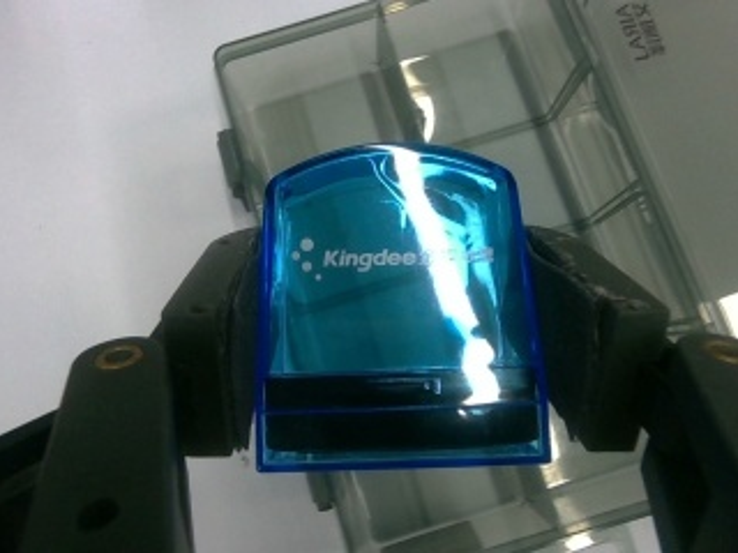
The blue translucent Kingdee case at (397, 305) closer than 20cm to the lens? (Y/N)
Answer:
Y
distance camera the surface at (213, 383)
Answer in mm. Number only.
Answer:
74
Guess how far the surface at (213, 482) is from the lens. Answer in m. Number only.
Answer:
0.20
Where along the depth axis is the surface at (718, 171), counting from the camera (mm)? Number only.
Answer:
211
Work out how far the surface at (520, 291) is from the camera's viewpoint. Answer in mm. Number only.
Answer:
91
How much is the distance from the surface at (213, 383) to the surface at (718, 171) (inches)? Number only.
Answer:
9
